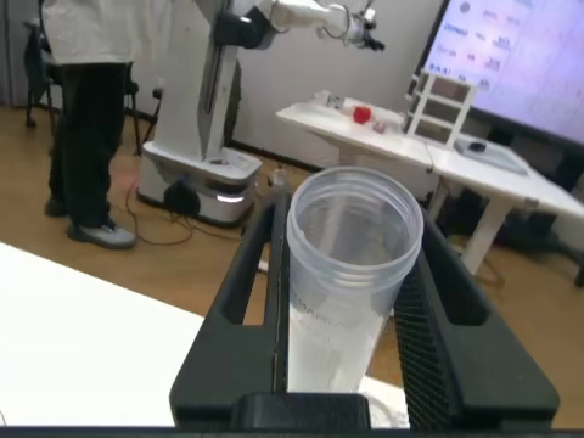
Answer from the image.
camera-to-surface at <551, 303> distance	7 feet.
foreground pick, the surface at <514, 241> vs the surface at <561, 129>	The surface at <561, 129>.
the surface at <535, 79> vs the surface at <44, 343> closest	The surface at <44, 343>.
